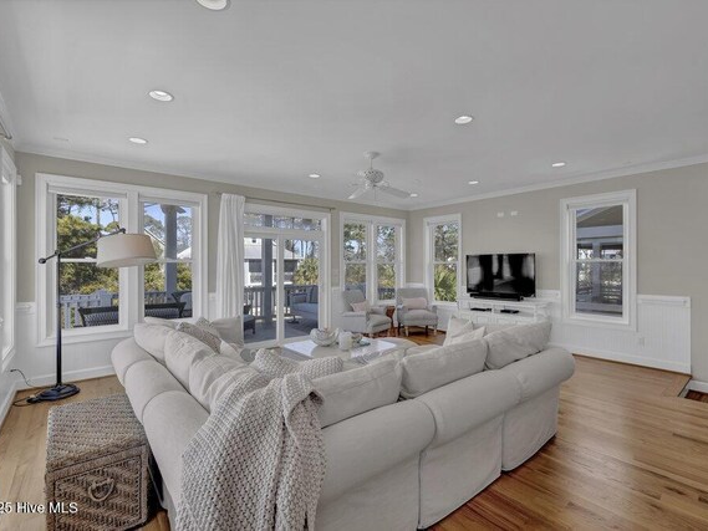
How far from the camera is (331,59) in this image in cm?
228

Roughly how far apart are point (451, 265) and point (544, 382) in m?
4.88

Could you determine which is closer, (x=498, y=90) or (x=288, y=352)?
(x=498, y=90)

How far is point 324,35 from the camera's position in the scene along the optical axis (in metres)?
2.05

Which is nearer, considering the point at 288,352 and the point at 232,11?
the point at 232,11

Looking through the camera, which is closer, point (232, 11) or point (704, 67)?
point (232, 11)

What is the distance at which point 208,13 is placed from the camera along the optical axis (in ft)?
6.15

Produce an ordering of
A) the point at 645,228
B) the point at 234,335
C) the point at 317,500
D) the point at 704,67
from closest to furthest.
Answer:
1. the point at 317,500
2. the point at 704,67
3. the point at 234,335
4. the point at 645,228

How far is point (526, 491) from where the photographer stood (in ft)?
7.03

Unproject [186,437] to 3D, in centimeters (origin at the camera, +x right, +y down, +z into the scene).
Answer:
(-66, 68, 142)

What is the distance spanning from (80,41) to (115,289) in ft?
10.6

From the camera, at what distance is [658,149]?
12.9 feet

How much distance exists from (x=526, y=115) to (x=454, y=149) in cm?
100

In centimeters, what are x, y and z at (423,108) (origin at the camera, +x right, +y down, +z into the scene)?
(58, -130, 295)

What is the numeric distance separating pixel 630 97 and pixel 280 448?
340cm

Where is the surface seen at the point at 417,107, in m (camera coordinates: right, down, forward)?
(0.53, -1.30, 2.93)

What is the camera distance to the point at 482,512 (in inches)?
78.0

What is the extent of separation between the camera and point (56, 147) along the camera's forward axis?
401 centimetres

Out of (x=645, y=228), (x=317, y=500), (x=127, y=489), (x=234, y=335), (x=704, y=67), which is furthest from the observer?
(x=645, y=228)

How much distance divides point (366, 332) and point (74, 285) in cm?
409

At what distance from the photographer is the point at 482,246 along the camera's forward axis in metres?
6.50

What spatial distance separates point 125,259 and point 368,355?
2.36m

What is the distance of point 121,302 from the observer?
4575 millimetres
